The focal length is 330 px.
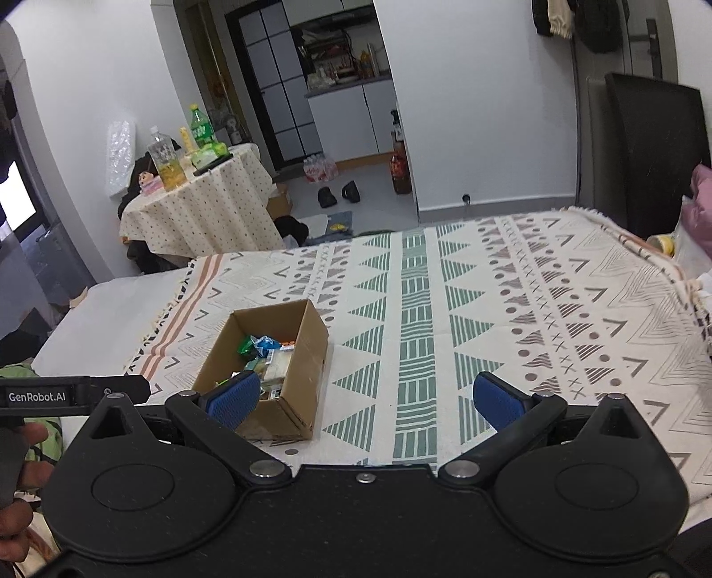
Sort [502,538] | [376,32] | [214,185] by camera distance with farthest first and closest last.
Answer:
1. [376,32]
2. [214,185]
3. [502,538]

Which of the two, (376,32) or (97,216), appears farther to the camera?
(376,32)

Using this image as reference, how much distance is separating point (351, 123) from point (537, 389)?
2.715 m

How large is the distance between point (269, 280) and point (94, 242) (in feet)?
4.455

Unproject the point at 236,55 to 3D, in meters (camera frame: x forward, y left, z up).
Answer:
(2.586, 1.326, 2.430)

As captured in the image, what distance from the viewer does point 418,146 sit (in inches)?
59.98

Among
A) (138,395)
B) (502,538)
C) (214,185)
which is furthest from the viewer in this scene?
(214,185)

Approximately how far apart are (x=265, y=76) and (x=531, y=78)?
2666 millimetres

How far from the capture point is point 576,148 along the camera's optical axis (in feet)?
4.488

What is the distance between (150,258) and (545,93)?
2.103m

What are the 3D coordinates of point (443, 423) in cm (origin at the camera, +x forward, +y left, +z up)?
(38.8, -10.0, -16.7)

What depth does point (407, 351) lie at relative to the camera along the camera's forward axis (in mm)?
509

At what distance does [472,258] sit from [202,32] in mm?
3590

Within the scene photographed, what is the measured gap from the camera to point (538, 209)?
1611 millimetres

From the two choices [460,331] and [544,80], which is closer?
[460,331]

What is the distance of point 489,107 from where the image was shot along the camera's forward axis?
4.387ft

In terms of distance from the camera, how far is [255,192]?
110.1cm

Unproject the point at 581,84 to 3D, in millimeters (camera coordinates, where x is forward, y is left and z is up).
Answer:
(1106, -1042, 998)

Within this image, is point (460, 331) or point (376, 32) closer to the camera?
point (460, 331)

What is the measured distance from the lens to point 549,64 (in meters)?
1.121

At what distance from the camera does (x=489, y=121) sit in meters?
1.384

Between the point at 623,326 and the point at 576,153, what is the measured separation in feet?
4.745

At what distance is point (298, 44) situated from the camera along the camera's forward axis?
2.489m
